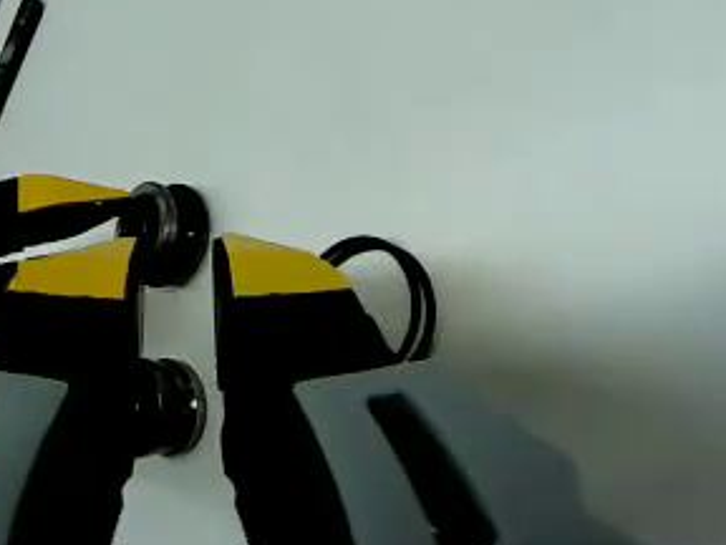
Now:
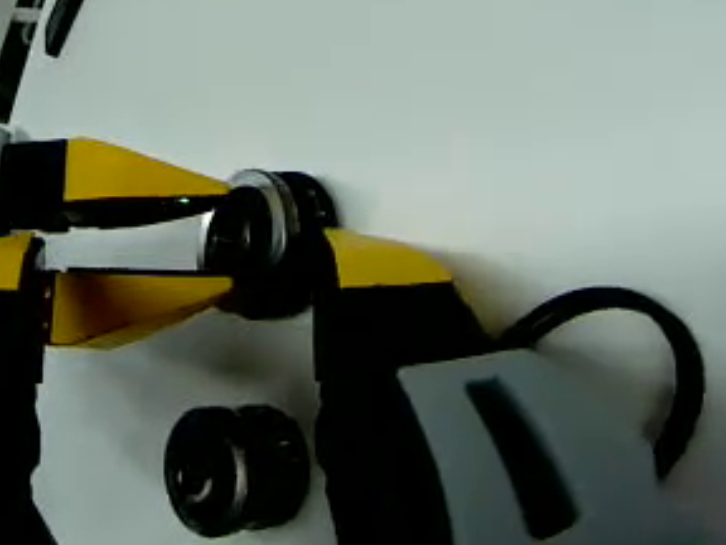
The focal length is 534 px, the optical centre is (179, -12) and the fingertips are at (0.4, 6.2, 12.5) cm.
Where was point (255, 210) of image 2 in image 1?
[150, 212]
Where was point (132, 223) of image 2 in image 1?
[67, 235]
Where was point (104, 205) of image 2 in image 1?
[43, 213]
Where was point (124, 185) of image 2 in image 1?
[63, 201]
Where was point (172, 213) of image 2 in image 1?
[92, 220]
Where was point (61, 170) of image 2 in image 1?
[15, 199]
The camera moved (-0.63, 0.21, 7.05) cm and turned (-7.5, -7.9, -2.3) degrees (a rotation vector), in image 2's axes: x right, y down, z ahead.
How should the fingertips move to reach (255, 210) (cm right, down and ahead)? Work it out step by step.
In image 1: (150, 212)
Lens distortion: significant, but it mostly cancels in the depth
With the camera's turn undone = (150, 212) rotated by (7.5, 7.9, 2.3) degrees = (216, 134)
Shift in y = 134 - 210 = -76 px
Pixels from centre = 134 - (-12) = 146 px
Depth = (focal length * move down - pixels from centre * move ahead) / shift = (534 * 0.21 - 146 * 7.05) / (-76) = (112.14 - 1029.3) / (-76) = -917.16 / (-76) = 12.1 cm
Right of the camera ~ 1.9 cm
Down from the camera ~ 5.4 cm
Offset = (right, down, depth) - fingertips = (1.9, 5.4, 12.1) - (0.4, 6.2, 12.5) = (1.5, -0.8, -0.4) cm
Between the fingers? yes
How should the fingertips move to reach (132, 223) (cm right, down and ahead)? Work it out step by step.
In image 1: (67, 235)
Lens distortion: too large to triangulate
Depth by eye ~ 14.9 cm
Right of the camera ~ -1.4 cm
Down from the camera ~ 7.0 cm
Offset = (right, down, depth) - fingertips = (-1.4, 7.0, 14.9) - (0.4, 6.2, 12.5) = (-1.8, 0.8, 2.4) cm
Between the fingers? no
